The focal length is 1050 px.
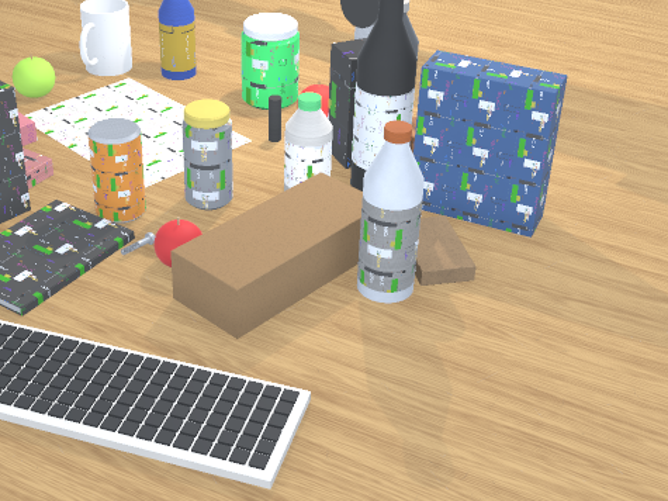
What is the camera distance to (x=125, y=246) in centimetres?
129.7

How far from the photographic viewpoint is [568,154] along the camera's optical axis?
1.54m

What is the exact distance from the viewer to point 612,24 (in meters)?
1.96

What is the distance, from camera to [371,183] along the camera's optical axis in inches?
45.37

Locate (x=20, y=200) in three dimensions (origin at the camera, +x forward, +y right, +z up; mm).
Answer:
(1338, -405, 64)

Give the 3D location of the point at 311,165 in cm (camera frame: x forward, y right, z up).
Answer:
(137.3, -2.9, 11.1)

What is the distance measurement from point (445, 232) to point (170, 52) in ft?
2.02

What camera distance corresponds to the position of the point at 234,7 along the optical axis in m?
1.98

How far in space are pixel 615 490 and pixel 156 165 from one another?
0.77 m

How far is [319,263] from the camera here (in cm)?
122.2

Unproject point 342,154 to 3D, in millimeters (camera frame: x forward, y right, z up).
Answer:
(1479, 12, 135)

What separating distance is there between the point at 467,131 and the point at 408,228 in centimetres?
20.2

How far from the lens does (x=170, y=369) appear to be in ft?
3.56

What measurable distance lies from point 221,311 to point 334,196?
22.4cm

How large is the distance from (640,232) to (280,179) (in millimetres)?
476

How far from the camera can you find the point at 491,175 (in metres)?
1.33

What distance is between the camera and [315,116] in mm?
1352
